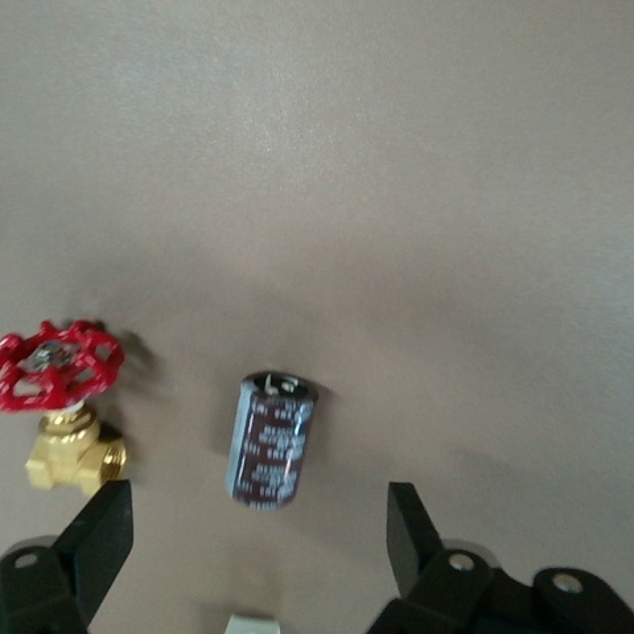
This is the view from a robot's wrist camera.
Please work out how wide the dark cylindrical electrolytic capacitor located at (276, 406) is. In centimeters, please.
3 centimeters
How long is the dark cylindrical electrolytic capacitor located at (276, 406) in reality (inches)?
2 inches
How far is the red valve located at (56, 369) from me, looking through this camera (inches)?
7 inches
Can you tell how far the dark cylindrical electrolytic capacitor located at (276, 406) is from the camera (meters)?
0.19 meters
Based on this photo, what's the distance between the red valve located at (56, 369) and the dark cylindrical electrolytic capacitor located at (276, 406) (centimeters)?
8 centimeters
